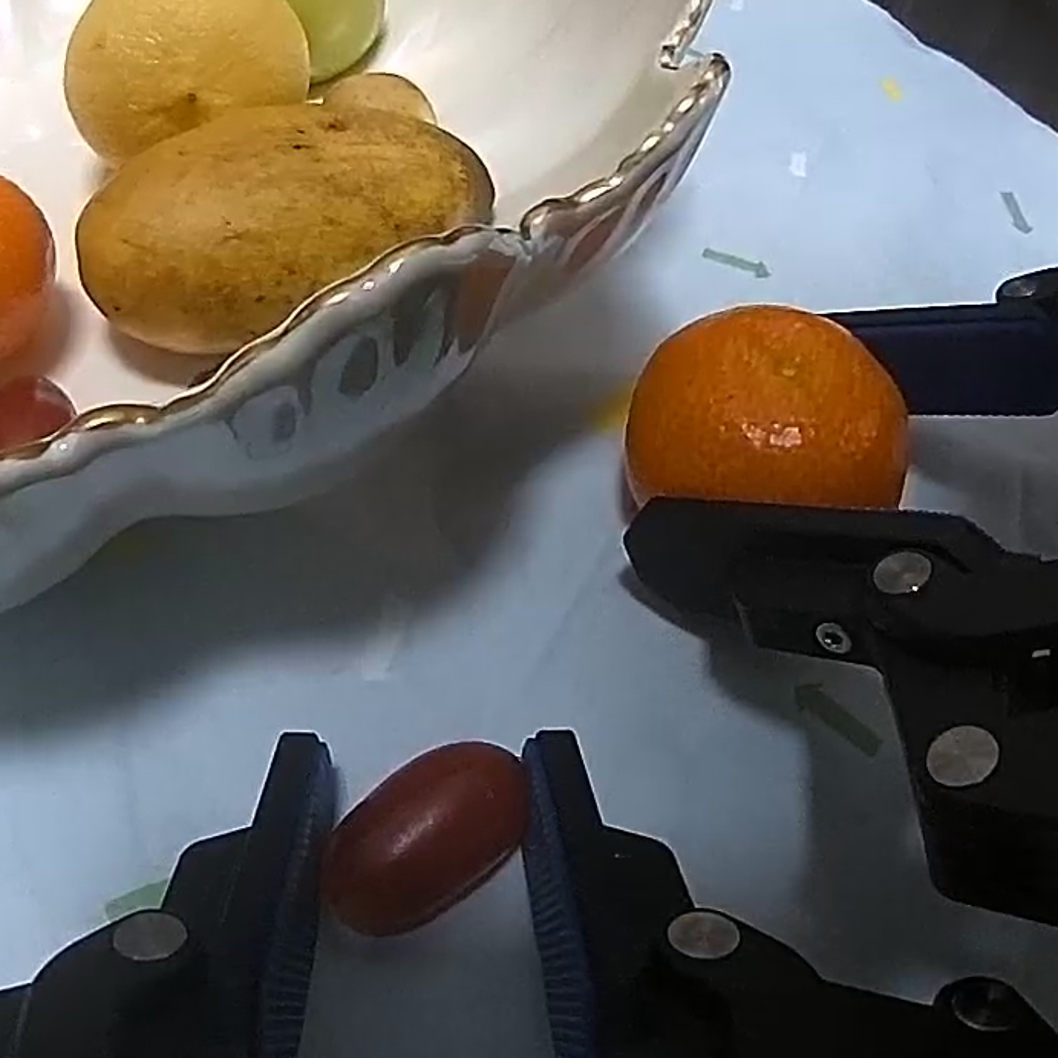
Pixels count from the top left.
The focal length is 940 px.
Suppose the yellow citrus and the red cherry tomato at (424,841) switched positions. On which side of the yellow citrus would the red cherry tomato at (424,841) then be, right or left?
left
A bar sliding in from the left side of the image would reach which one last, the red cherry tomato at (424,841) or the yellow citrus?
the red cherry tomato
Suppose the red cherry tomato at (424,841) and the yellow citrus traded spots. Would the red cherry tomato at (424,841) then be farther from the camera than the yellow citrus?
yes
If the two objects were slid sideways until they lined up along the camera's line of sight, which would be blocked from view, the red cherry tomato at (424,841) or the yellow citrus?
the yellow citrus
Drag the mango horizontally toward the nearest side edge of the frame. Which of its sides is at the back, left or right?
right
